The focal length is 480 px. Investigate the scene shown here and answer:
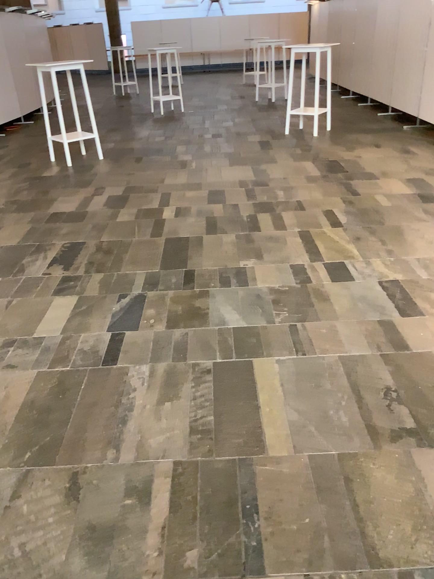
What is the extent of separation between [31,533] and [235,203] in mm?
3353

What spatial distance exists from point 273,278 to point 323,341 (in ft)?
2.48

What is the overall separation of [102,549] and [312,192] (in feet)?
12.4

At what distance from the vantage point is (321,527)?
1552mm

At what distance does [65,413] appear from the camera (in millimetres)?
2080

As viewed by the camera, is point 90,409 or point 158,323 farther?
point 158,323

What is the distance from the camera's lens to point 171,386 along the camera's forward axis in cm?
221

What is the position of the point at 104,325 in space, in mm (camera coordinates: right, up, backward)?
(-630, -239, -2697)

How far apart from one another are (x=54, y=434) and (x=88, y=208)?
296 centimetres

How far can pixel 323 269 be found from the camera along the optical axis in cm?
319

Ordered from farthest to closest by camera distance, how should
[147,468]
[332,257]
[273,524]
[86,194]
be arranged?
[86,194]
[332,257]
[147,468]
[273,524]

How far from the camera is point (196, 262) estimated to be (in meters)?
3.38

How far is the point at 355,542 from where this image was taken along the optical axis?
1498mm

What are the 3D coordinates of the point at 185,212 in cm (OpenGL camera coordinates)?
(-27, 63, -430)

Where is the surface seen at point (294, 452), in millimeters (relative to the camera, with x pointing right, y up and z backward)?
(296, -642, -1822)

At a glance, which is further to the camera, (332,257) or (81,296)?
(332,257)

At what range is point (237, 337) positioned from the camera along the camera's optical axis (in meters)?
2.54

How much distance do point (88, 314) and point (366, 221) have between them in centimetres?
235

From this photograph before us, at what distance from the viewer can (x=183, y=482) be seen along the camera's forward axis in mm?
1734

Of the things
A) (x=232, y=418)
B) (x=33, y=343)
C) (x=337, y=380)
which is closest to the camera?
(x=232, y=418)

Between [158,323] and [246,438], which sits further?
[158,323]

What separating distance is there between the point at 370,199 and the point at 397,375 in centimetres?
256

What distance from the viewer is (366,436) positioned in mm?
1875
